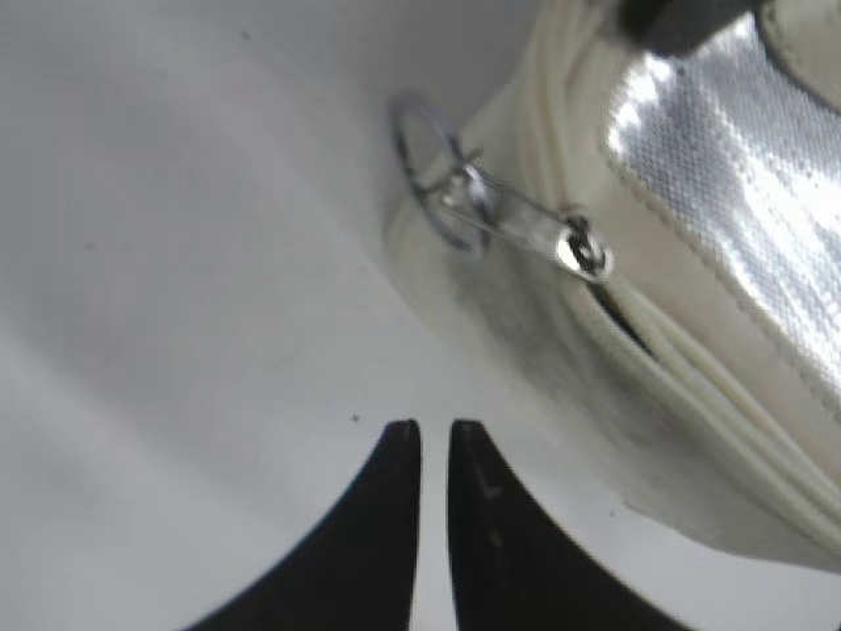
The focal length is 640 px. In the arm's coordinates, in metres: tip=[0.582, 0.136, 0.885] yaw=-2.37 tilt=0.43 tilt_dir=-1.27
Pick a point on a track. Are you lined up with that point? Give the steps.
Track: at (618, 314)
Going straight down, the gripper lands at: (363, 397)
Gap right in the image ~ 0.025 m
Gap up in the image ~ 0.033 m
Image right, in the arm's axes = (cos(yaw), sin(yaw)) = (cos(-2.37), sin(-2.37)) = (-0.717, -0.697)
Image up, in the arm's axes = (-sin(yaw), cos(yaw)) = (0.697, -0.717)
Move = gap right * image right + gap up * image up = 0.025 * (-0.717, -0.697) + 0.033 * (0.697, -0.717) = (0.005, -0.041) m
Target = tip + move = (0.582, 0.136) + (0.005, -0.041) = (0.587, 0.095) m
Length of the move = sqrt(0.005**2 + (-0.041)**2) = 0.041 m
Lined up (within 0.02 m)? 0.041 >= 0.02, so no
